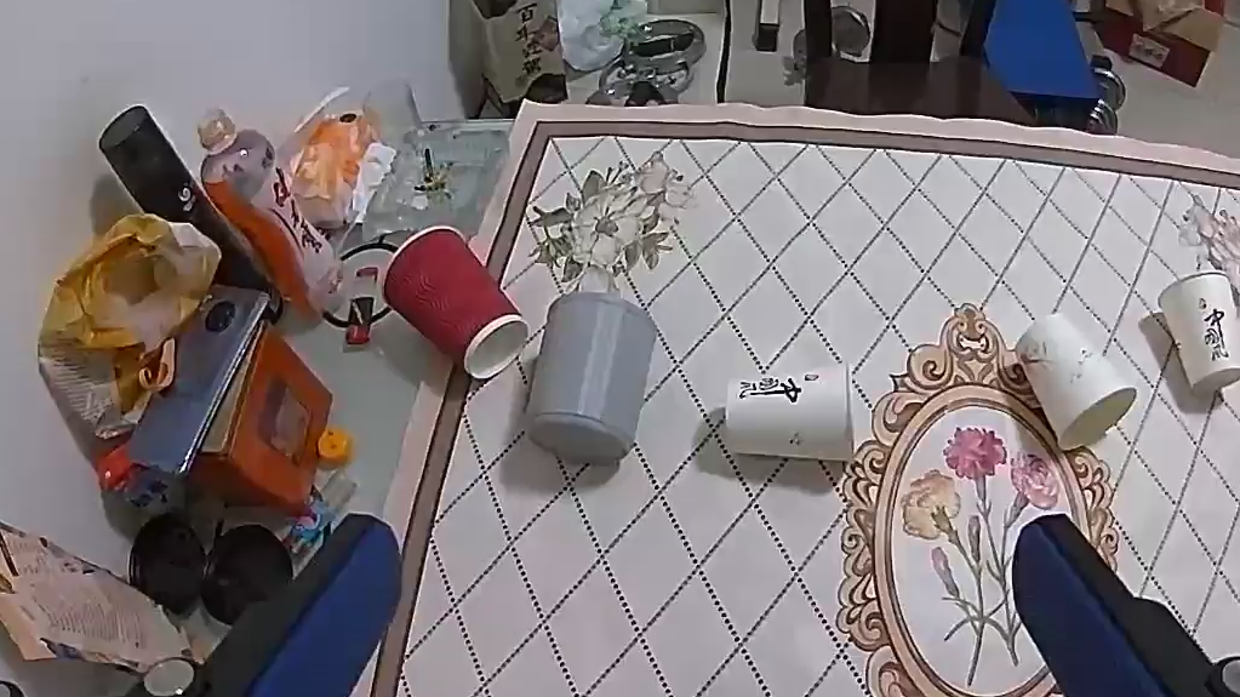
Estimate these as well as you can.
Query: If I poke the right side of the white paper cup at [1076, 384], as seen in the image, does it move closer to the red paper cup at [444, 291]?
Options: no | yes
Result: yes
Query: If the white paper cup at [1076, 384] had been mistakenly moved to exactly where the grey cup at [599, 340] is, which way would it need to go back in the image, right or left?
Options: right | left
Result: right
